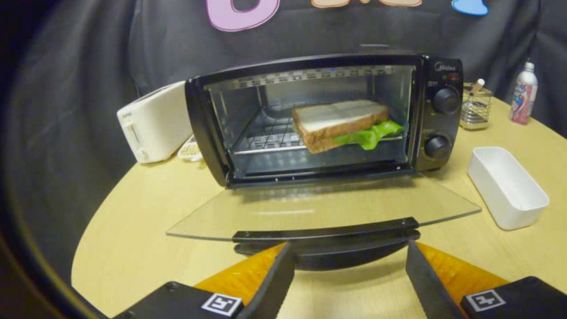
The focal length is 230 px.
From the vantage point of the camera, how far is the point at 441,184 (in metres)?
0.272

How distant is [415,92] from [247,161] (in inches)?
10.07

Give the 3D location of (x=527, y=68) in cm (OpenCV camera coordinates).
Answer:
(56.7, -26.9, 27.8)

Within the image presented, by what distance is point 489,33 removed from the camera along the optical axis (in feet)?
1.494

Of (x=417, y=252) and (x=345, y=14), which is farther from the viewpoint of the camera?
(x=345, y=14)

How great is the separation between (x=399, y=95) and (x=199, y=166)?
392 millimetres

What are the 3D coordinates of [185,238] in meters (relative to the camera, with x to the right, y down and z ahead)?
(-0.150, 0.126, 0.298)

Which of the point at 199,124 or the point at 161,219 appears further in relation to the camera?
the point at 161,219

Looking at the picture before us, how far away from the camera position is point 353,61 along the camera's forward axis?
8.41 inches

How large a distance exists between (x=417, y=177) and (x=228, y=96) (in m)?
0.307

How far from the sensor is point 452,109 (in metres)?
0.217

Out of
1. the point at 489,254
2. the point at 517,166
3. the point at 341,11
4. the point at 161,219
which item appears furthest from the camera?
the point at 341,11

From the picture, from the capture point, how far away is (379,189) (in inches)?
11.66

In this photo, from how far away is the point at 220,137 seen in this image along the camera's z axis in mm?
302

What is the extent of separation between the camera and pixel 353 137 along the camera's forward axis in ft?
0.905

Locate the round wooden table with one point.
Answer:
(551, 245)

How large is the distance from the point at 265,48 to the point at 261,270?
709 millimetres

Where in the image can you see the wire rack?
(266, 141)

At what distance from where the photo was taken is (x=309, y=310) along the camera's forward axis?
6.97 inches
